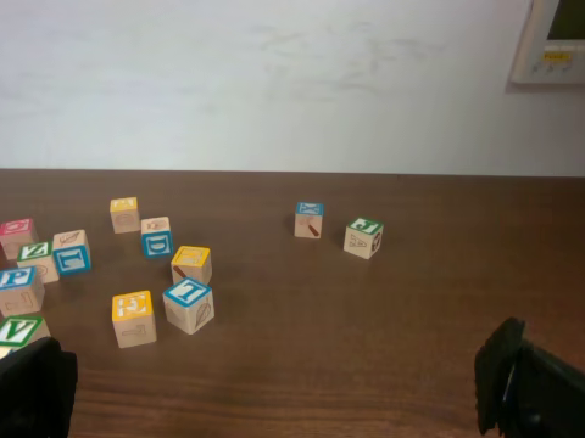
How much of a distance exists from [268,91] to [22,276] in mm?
390

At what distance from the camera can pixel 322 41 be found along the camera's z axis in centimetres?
53.5

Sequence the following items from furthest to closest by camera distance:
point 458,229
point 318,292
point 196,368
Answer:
point 458,229
point 318,292
point 196,368

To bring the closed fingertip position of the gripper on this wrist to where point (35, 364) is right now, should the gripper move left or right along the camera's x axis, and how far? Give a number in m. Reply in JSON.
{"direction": "left", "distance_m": 0.042}

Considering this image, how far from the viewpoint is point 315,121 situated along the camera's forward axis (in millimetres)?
589

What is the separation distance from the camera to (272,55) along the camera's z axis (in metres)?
0.540

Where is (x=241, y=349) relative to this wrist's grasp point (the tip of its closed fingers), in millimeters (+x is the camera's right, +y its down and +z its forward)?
(-32, 70, 219)

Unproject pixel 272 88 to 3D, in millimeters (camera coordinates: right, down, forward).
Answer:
(-30, -187, 562)

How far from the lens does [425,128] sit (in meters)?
0.601

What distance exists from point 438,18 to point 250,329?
45.9 cm

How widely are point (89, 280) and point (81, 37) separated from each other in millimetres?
353

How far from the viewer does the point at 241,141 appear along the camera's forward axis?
0.600 meters

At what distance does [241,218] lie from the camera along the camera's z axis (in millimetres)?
496

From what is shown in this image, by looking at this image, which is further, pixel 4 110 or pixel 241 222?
pixel 4 110

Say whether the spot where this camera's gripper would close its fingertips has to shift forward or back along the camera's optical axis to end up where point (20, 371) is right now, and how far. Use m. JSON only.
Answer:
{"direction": "back", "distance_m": 0.025}

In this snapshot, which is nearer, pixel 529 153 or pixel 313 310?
pixel 313 310

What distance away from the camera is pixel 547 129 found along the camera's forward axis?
0.607 meters

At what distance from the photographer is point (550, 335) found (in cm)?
34.9

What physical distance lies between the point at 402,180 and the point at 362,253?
0.229 metres

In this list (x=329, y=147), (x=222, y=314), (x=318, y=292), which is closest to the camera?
(x=222, y=314)

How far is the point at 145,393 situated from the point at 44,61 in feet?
1.631

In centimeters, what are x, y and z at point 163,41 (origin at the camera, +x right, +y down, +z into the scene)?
(-17.6, -24.2, 52.4)

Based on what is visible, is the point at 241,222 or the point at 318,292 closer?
the point at 318,292

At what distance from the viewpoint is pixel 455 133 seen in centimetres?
60.6

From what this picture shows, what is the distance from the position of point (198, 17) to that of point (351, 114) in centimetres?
25.1

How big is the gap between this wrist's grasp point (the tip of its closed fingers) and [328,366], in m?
0.227

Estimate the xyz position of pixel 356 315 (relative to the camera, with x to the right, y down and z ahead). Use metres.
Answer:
(0.055, 0.085, 0.355)
